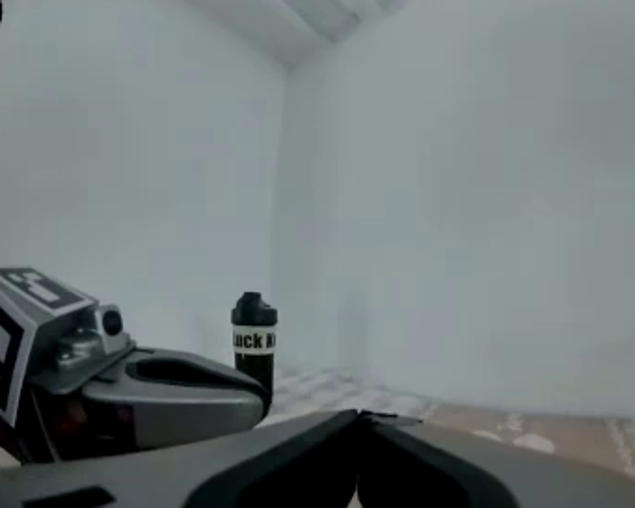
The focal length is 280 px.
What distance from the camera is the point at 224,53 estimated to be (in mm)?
848

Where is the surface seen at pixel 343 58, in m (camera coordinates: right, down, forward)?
(0.072, -0.665, 0.849)

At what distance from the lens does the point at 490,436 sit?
1.054 feet

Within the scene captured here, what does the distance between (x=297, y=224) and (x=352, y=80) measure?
485 millimetres

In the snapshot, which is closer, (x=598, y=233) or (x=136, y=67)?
(x=598, y=233)

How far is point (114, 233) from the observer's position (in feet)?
2.010

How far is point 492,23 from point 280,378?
106.1cm

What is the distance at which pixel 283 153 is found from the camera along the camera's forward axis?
97.5cm

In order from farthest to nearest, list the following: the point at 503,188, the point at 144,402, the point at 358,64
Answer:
the point at 358,64, the point at 503,188, the point at 144,402

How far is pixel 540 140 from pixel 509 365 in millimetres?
450

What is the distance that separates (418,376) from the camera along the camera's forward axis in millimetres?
545

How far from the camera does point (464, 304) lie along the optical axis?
1.649 ft

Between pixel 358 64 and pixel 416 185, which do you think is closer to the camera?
pixel 416 185

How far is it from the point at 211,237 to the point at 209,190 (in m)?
0.136

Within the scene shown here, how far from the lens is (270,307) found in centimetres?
53.4

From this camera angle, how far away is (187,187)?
753mm

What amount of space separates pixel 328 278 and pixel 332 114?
514 millimetres

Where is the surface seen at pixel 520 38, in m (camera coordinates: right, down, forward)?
(0.456, -0.525, 0.467)

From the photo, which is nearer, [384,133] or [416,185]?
[416,185]

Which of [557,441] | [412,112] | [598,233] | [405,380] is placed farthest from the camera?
[412,112]

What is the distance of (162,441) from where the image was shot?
125 mm

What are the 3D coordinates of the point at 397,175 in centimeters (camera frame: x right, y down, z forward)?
(19.1, -19.3, 65.1)

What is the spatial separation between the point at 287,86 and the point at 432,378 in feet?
3.684
